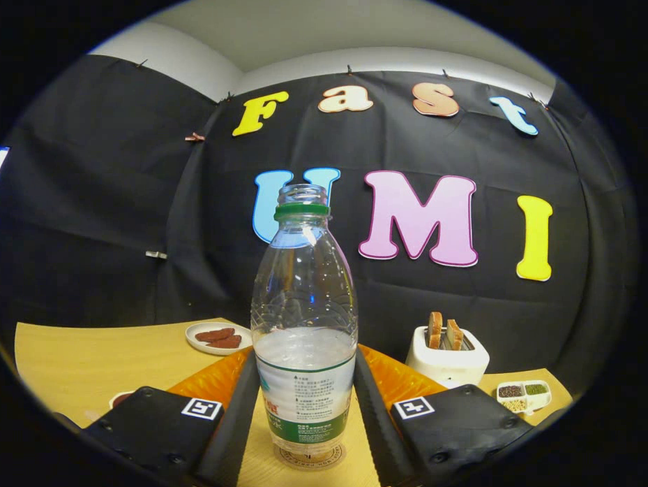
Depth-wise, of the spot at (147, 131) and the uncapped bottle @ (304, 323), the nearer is the uncapped bottle @ (304, 323).
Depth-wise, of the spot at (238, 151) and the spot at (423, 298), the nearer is the spot at (423, 298).
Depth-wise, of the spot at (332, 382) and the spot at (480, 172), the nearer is the spot at (332, 382).
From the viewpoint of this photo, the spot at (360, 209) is 67.3 cm away.
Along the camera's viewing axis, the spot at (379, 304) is 59.4 cm out.
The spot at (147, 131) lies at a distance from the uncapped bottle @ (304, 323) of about 133.5 cm.
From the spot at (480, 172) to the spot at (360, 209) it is 42.9 cm.
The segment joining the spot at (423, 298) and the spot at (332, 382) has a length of 54.1 cm.
